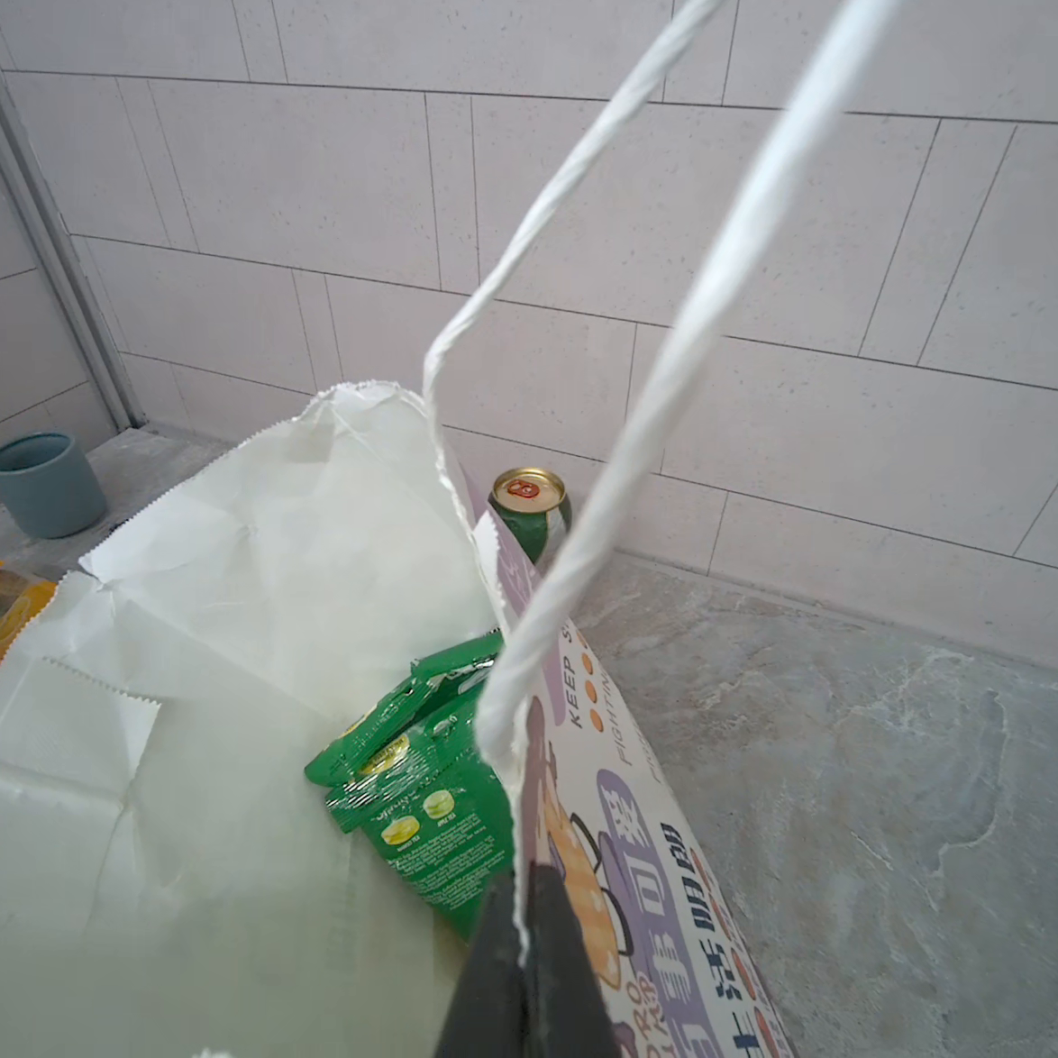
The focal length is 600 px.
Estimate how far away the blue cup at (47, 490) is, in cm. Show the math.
Real size ≈ 9.8 cm
Edges: (23, 437), (68, 534)
Size in pixels = sqrt((68 - 23)^2 + (534 - 437)^2) = 107 px
Distance from the camera = focal length * real size / size in pixels = 600 * 9.8 / 107 = 55.0 cm
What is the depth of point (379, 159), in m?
0.481
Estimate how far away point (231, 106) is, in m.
0.503
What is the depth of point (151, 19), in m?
0.487
